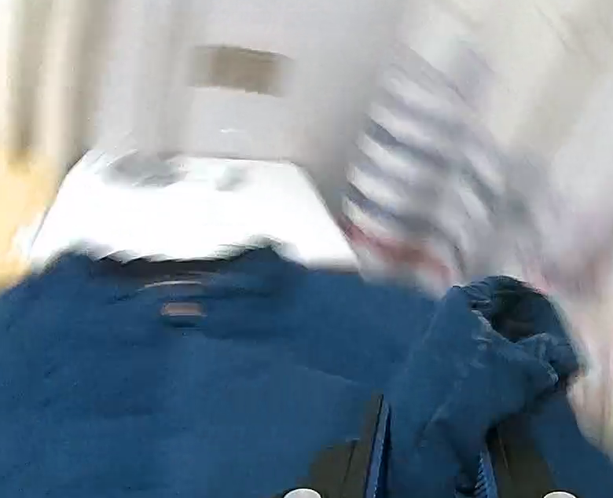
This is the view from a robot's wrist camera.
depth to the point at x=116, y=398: 25.6 centimetres
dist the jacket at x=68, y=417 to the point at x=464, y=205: 74.5 centimetres
